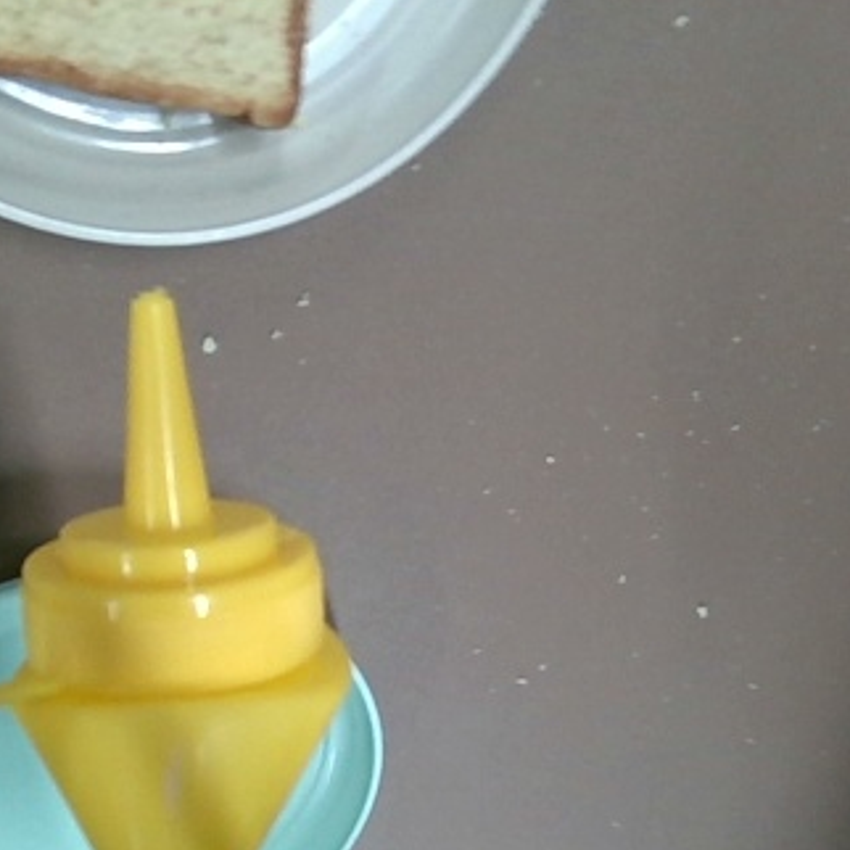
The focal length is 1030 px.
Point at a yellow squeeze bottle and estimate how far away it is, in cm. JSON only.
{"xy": [188, 655], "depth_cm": 11.8}
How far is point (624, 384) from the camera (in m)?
0.339
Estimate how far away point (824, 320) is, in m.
0.345
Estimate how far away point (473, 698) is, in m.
0.403
